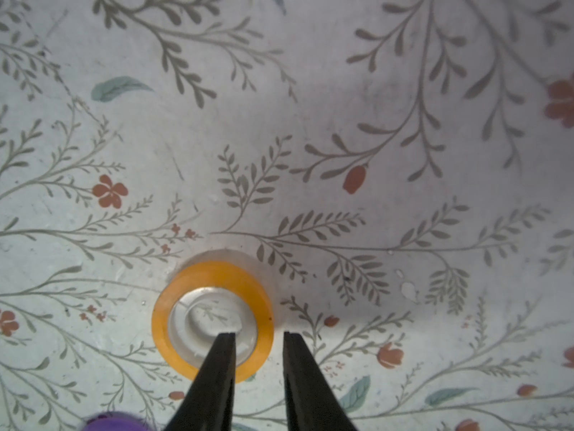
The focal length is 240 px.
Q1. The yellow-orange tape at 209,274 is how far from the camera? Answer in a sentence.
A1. The yellow-orange tape at 209,274 sits 4.1 inches from the camera.

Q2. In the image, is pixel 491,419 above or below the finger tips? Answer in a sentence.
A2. Pixel 491,419 appears below the finger tips in the image.

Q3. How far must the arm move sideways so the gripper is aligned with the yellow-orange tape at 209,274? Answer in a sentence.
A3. Compared with the fingertips, the yellow-orange tape at 209,274 sits off to the side by 0.9 inches to the left.

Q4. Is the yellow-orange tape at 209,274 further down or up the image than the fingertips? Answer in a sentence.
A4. The yellow-orange tape at 209,274 is further up in the image.

